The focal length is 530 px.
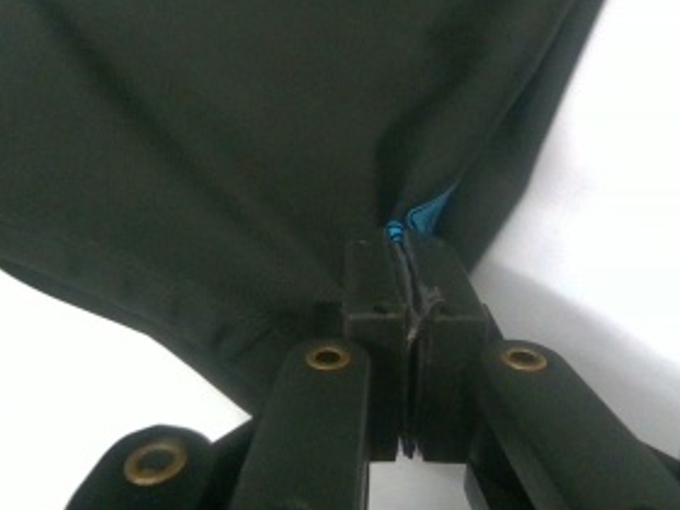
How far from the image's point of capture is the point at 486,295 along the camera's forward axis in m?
0.123

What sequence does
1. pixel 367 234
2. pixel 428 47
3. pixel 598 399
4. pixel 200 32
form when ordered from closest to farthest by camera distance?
pixel 598 399
pixel 367 234
pixel 428 47
pixel 200 32

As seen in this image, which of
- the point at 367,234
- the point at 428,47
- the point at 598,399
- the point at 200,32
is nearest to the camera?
the point at 598,399

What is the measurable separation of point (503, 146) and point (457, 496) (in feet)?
0.256

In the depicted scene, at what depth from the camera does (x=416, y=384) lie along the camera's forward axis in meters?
0.081

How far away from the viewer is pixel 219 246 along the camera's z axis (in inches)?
5.49

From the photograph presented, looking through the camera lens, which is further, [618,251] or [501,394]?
[618,251]

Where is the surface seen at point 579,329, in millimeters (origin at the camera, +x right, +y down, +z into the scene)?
(54, 17, 118)

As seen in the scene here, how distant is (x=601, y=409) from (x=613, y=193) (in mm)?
79

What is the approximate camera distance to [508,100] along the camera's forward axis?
122 millimetres

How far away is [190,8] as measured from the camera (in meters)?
0.170

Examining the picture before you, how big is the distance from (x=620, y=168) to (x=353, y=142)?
6.5 centimetres

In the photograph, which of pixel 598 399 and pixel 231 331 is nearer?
pixel 598 399

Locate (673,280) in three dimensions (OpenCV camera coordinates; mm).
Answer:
(74, 6, 116)

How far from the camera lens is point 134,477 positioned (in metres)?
0.055

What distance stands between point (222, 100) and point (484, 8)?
0.260ft

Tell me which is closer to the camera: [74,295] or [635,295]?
[635,295]

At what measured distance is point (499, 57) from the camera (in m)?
0.127

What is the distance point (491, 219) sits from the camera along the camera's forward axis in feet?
0.393

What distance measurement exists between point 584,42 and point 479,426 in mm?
106

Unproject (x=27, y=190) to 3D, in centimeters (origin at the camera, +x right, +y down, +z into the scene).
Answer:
(-10.1, -2.1, 17.0)

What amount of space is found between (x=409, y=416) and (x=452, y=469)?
41 mm

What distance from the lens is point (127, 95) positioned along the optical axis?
170 mm
